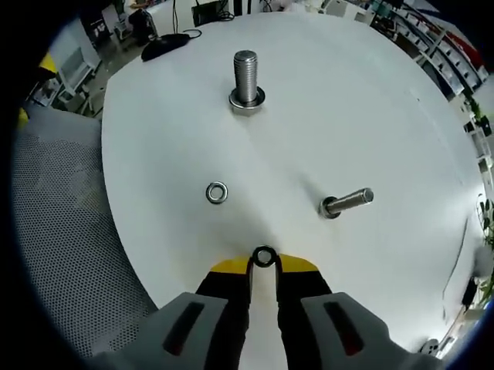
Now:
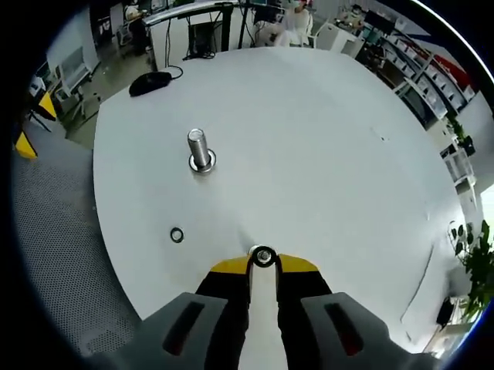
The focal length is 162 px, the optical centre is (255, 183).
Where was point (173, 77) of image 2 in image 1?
[191, 37]
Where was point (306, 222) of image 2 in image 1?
[371, 171]
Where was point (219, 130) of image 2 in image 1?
[257, 74]
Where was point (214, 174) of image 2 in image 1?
[260, 115]
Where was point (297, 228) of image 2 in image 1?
[364, 178]
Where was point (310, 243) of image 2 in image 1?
[378, 196]
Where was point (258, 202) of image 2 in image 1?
[319, 146]
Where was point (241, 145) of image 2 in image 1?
[286, 87]
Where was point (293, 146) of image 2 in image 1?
[341, 92]
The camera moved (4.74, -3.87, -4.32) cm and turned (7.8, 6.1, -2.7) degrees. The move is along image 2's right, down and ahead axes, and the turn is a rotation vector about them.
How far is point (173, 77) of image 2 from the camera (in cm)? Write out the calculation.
In image 1: (191, 37)
Lens distortion: too large to triangulate
Depth by eye ≈ 30.6 cm
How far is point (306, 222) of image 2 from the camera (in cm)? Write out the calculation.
In image 1: (371, 171)
Lens distortion: too large to triangulate
Depth by eye ≈ 20.7 cm
